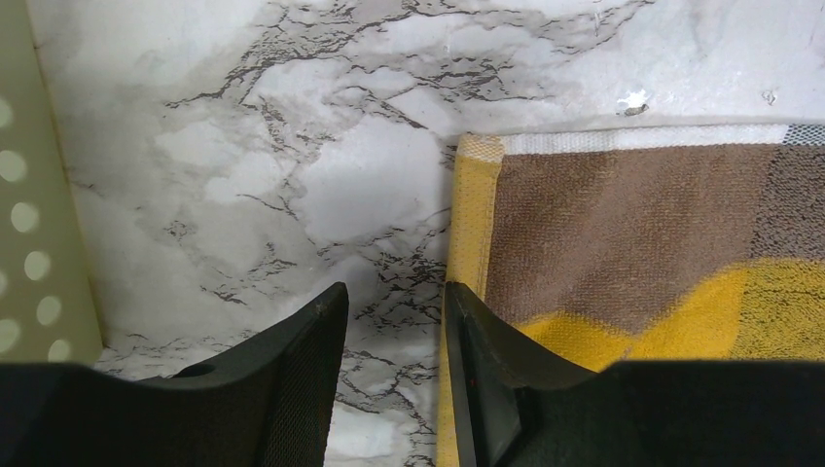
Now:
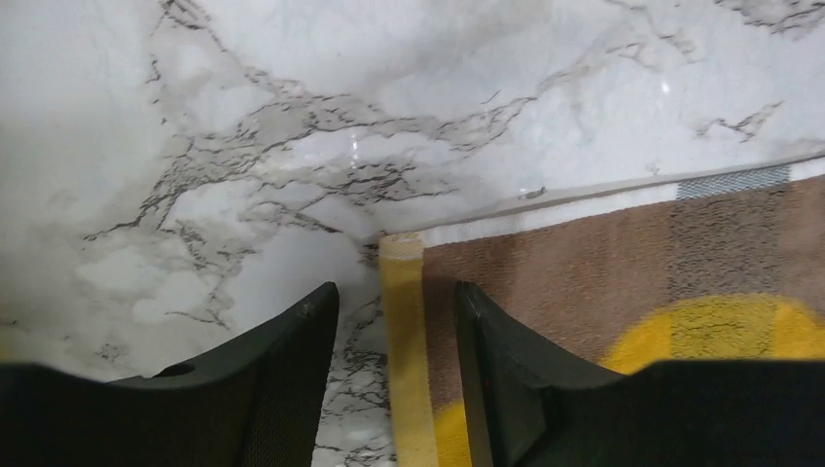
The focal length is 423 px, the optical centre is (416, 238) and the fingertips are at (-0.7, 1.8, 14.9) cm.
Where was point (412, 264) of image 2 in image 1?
[490, 168]
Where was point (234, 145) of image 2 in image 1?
[329, 20]
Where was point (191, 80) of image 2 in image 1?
out of view
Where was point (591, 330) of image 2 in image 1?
[664, 275]
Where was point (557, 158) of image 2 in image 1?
[666, 73]
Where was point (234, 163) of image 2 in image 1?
[326, 41]
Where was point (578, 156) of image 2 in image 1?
[688, 73]
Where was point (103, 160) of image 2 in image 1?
[195, 23]
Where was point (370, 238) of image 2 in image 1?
[454, 138]
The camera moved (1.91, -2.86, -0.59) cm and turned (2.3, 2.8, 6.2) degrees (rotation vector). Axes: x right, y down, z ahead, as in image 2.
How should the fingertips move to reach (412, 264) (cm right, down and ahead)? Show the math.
Match in image 1: (490, 168)
Lens distortion: small
Corrected for the turn = (490, 168) rotated by (-2.3, -2.8, -6.2) degrees = (462, 179)
Shift in y = 179 - 264 = -85 px
Pixels from centre = 179 - 238 = -59 px
Depth = (focal length * move down - pixels from centre * move ahead) / shift = (423 * (-2.86) - (-59) * (-0.59)) / (-85) = (-1209.78 - 34.81) / (-85) = -1244.59 / (-85) = 14.6 cm
Right of the camera = (x - centre x) * depth / focal length = (412 - 416) * 14.6 / 423 = -0.1 cm
Down from the camera = (y - centre y) * depth / focal length = (264 - 238) * 14.6 / 423 = 0.9 cm
From the fingertips = (right, down, depth) - fingertips = (-0.1, 0.9, 14.6) - (-0.7, 1.8, 14.9) = (0.6, -0.9, -0.3) cm
Between the fingers? maybe
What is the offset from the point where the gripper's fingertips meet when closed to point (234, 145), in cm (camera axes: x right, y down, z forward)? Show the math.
Match in image 1: (329, 20)
Lens distortion: small
Corrected for the turn = (329, 20) rotated by (-2.3, -2.8, -6.2) degrees = (287, 50)
Shift in y = 50 - 145 = -95 px
Pixels from centre = 50 - 238 = -188 px
Depth = (focal length * move down - pixels from centre * move ahead) / shift = (423 * (-2.86) - (-188) * (-0.59)) / (-95) = (-1209.78 - 110.92) / (-95) = -1320.7 / (-95) = 13.9 cm
Right of the camera = (x - centre x) * depth / focal length = (234 - 416) * 13.9 / 423 = -6.0 cm
Down from the camera = (y - centre y) * depth / focal length = (145 - 238) * 13.9 / 423 = -3.1 cm
From the fingertips = (right, down, depth) - fingertips = (-6.0, -3.1, 13.9) - (-0.7, 1.8, 14.9) = (-5.3, -4.9, -1.0) cm
Between the fingers? no
